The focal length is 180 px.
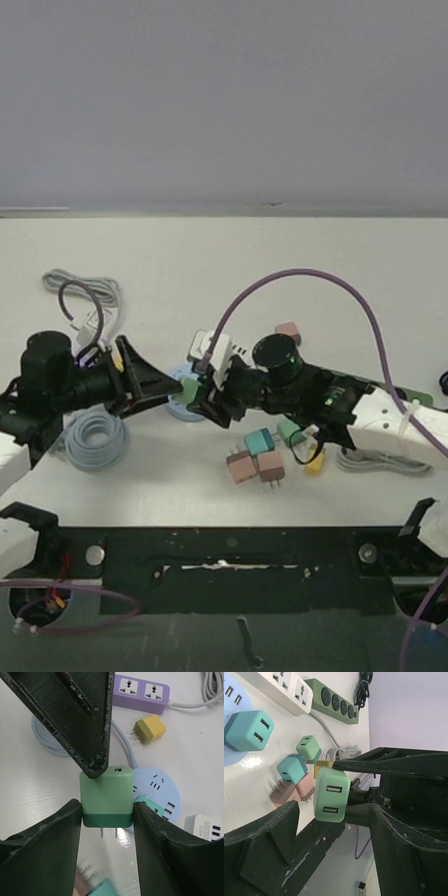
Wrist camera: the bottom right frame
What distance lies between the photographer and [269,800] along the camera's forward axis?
30.9 cm

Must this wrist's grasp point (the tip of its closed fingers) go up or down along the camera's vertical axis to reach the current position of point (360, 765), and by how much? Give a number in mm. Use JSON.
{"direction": "up", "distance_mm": 35}

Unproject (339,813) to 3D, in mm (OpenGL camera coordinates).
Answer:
(3, -25, -158)

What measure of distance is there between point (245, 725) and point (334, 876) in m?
0.527

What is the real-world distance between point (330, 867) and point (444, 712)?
2.161 ft

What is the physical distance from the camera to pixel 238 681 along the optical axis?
0.804 ft

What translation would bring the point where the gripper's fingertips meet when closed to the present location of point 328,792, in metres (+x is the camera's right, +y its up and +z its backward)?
(-0.004, 0.011, 0.002)

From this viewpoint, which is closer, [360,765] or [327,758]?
[360,765]

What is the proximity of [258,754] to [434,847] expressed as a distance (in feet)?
0.911

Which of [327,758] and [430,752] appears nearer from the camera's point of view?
[430,752]

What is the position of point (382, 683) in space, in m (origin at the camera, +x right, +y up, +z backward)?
(0.180, 0.383, -0.694)

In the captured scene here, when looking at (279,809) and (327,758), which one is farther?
(327,758)

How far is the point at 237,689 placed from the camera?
0.705 feet

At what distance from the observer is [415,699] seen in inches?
26.33

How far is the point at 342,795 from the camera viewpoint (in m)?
0.151

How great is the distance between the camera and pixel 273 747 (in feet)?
1.013

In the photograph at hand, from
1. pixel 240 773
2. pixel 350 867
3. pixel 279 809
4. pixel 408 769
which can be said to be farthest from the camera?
pixel 350 867

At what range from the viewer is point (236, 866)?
0.060m

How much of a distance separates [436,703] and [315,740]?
1.731 ft

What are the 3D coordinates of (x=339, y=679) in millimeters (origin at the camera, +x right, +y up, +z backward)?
(10, 283, -492)

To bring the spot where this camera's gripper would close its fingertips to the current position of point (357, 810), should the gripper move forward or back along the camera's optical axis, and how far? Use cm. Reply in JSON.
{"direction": "forward", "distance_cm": 3.8}

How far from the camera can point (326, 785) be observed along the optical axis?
145 millimetres

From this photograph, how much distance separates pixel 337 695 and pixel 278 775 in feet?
0.786

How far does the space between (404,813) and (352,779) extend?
436 millimetres

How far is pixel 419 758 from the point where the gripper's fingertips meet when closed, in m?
0.086

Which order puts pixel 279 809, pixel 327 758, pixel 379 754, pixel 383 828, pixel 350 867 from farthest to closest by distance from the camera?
pixel 350 867 > pixel 327 758 > pixel 379 754 > pixel 279 809 > pixel 383 828

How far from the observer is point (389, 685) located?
688 mm
